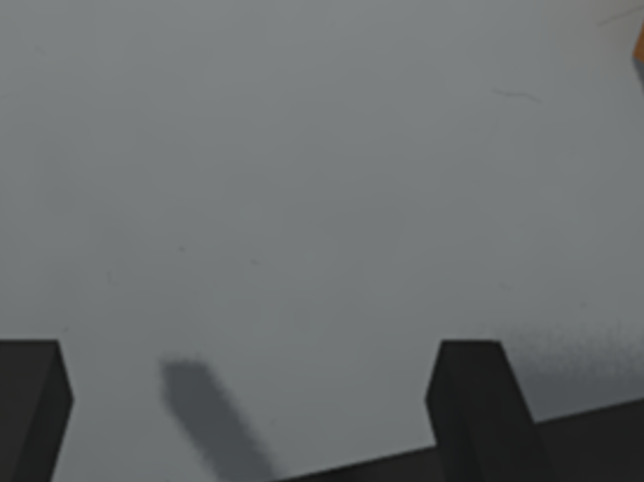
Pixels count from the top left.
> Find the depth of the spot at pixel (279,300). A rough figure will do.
180 millimeters
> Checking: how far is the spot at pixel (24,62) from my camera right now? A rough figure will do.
127 millimeters
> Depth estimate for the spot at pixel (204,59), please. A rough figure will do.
132 millimeters
